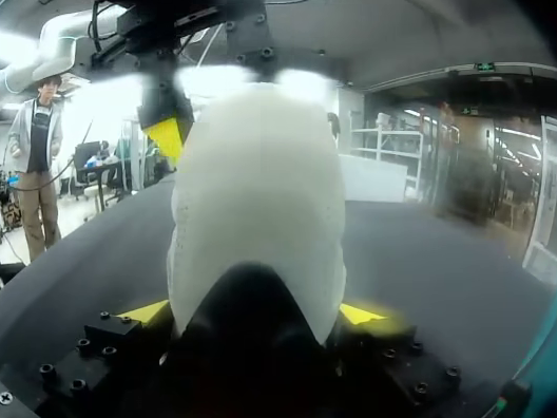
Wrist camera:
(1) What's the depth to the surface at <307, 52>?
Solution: 393.6 centimetres or so.
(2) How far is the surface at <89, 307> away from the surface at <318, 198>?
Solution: Best guess: 16.4 centimetres.
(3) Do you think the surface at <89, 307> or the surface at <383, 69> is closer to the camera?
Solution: Pretty sure it's the surface at <89, 307>.
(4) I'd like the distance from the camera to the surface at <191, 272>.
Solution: I'd estimate 7.0 centimetres.
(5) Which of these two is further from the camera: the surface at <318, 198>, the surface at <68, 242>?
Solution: The surface at <68, 242> is more distant.
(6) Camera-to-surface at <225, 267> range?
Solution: Maybe 6.9 centimetres.
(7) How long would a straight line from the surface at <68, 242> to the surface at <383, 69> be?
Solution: About 512.8 centimetres.
